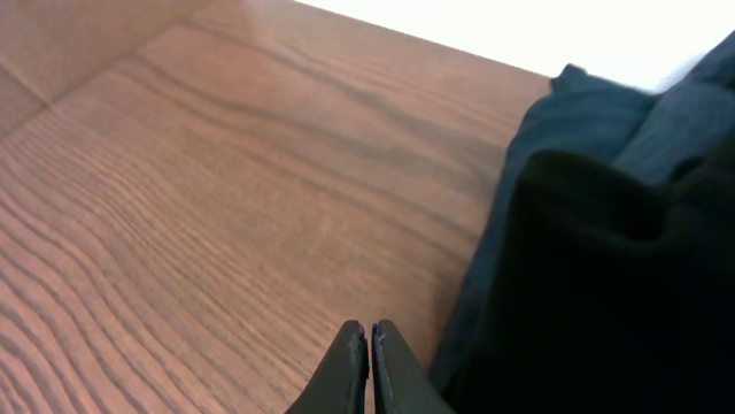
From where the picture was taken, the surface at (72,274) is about 21.2 cm away.
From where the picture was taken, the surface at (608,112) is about 21.9 cm away.
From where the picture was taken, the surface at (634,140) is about 20.8 cm away.
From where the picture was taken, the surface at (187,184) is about 24.0 cm away.
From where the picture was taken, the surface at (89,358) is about 18.3 cm away.
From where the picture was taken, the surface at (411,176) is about 22.4 cm away.
